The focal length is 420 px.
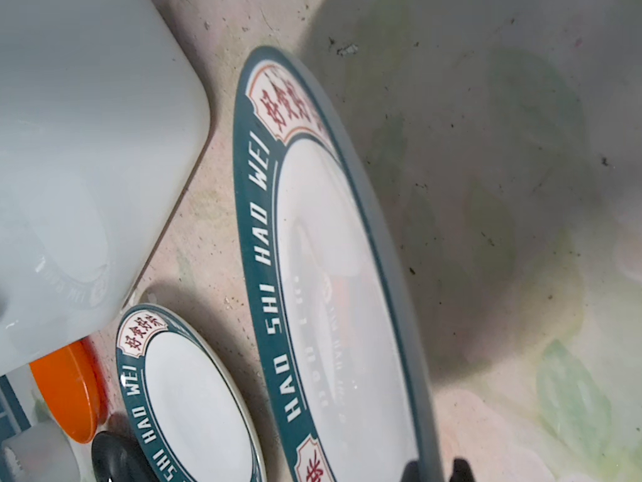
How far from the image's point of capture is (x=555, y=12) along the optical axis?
0.417ft

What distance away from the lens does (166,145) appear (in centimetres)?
24.9

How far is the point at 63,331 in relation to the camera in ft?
1.164

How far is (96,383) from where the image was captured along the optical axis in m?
0.500

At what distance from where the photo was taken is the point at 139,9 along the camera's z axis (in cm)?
25.5

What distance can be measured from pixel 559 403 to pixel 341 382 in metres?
0.090

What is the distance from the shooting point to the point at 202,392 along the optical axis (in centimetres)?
35.5

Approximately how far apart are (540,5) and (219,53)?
0.176 meters

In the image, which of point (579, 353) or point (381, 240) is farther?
point (579, 353)

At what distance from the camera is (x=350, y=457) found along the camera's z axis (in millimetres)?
163

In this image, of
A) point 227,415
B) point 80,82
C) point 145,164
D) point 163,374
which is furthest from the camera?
point 163,374

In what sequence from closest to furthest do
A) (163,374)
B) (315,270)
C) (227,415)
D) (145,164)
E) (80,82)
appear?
(315,270)
(80,82)
(145,164)
(227,415)
(163,374)

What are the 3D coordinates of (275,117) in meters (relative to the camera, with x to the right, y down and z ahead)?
(-0.014, -0.039, 0.153)

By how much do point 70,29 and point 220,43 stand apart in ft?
0.206

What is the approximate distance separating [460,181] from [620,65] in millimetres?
69

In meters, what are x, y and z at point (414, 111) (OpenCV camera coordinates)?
(0.040, -0.051, 0.174)

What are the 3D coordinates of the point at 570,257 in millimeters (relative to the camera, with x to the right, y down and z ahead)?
(92, 6, 141)

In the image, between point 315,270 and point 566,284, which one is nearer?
point 566,284

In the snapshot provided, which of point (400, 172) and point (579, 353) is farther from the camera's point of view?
point (400, 172)

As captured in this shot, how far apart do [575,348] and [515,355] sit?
0.026 meters

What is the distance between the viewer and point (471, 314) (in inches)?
7.00

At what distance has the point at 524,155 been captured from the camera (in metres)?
0.145

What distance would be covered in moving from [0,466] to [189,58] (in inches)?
29.71
